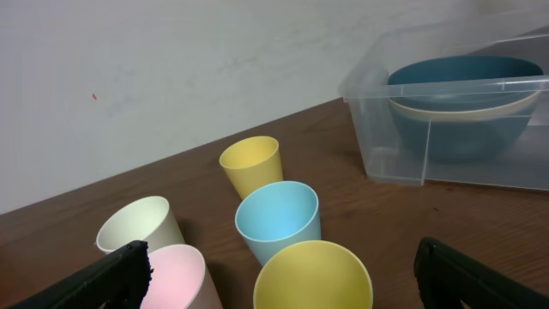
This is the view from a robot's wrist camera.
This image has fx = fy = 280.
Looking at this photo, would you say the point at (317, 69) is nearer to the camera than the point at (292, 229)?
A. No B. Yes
A
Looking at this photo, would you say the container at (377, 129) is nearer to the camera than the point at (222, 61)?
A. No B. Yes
B
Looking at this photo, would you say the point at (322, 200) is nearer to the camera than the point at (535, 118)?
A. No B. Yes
A
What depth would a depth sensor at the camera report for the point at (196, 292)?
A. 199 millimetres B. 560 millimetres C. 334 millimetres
A
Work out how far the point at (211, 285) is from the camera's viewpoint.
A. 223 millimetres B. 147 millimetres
A
